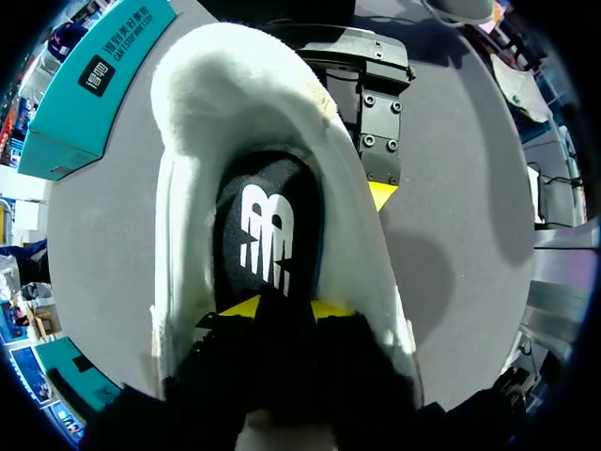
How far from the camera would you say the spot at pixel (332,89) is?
14.5 centimetres.
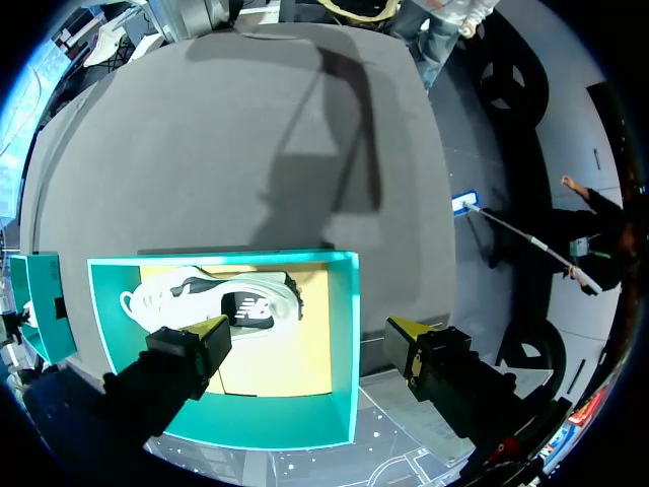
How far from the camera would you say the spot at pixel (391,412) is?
22.6 centimetres.
